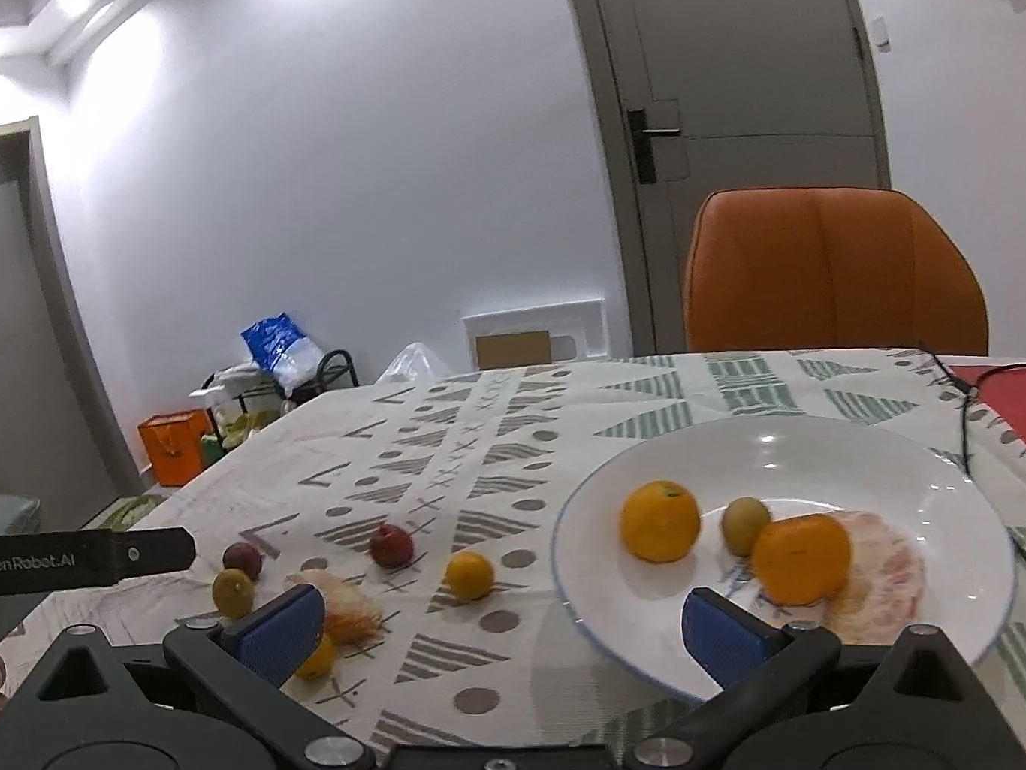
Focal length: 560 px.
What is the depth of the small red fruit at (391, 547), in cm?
31.7
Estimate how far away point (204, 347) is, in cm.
221.7
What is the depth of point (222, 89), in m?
1.645
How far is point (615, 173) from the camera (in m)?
1.528
